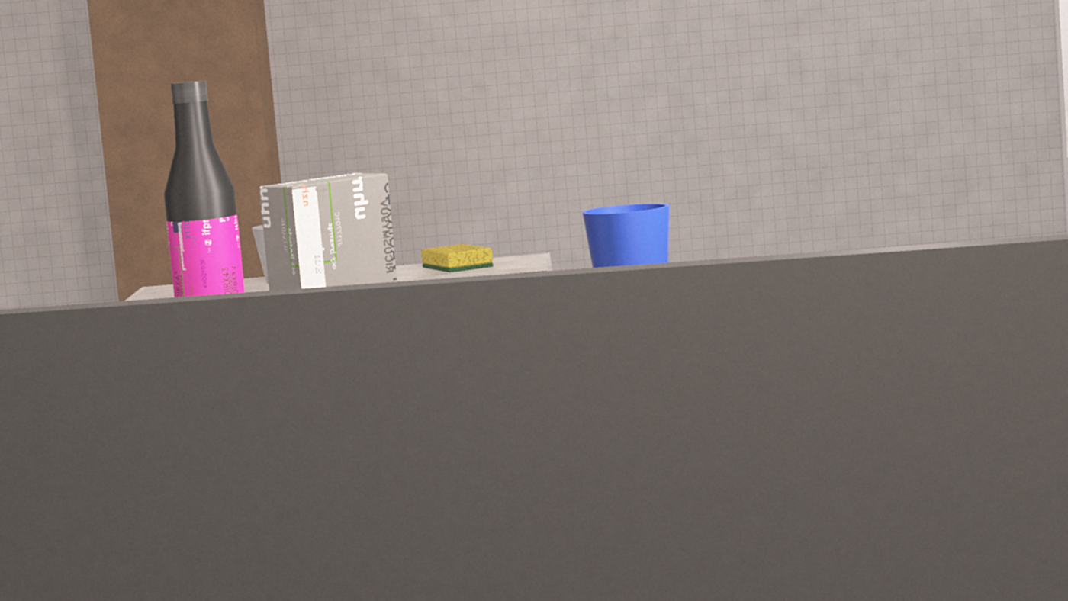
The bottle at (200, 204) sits 2.05m from the camera.
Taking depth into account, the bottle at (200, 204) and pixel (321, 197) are 0.50m apart.
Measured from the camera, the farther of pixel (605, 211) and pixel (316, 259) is pixel (605, 211).
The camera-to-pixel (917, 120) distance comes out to 4.67m.
